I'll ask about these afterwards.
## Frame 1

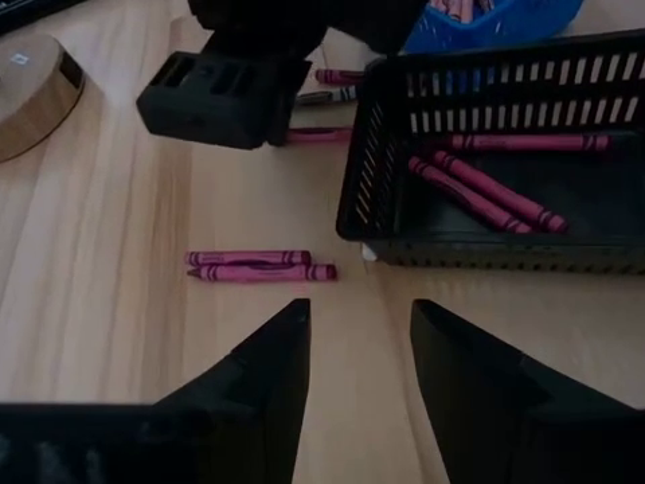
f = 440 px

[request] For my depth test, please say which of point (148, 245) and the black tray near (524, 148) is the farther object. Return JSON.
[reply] {"estimate": "point (148, 245)"}
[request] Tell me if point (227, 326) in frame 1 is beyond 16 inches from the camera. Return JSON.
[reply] {"estimate": false}
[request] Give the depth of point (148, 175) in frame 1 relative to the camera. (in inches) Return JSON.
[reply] {"estimate_in": 12.8}
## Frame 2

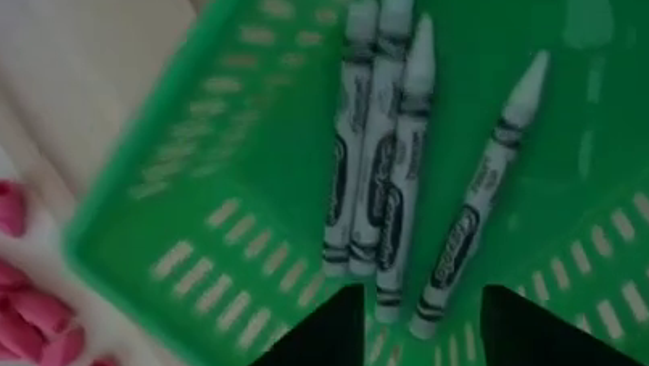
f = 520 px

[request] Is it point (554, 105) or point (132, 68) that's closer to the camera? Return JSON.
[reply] {"estimate": "point (554, 105)"}
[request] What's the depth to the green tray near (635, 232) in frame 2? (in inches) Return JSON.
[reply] {"estimate_in": 5.2}
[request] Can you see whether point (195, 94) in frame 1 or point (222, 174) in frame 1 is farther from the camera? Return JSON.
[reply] {"estimate": "point (222, 174) in frame 1"}
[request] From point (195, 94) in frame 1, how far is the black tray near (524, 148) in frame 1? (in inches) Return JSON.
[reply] {"estimate_in": 7.0}
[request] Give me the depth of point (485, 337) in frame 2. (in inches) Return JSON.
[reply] {"estimate_in": 3.8}
